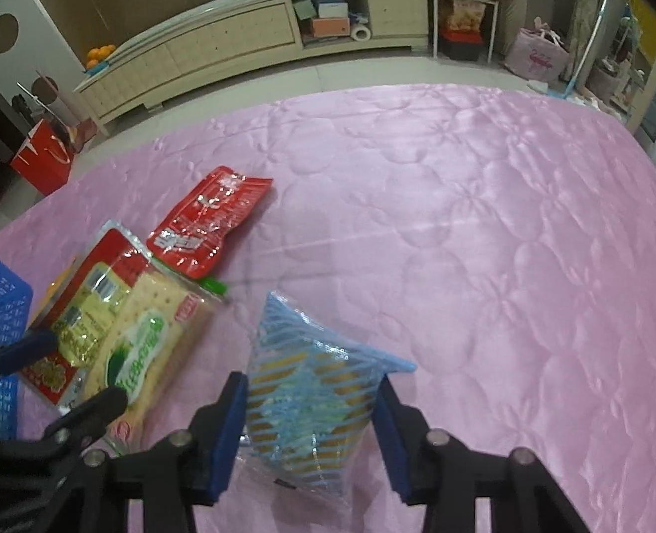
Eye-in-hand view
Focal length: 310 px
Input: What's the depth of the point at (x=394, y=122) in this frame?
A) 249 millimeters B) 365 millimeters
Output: A) 249 millimeters
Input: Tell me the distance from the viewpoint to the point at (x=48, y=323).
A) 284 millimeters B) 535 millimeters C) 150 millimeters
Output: C) 150 millimeters
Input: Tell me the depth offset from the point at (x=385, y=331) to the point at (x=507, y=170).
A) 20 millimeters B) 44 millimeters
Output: B) 44 millimeters
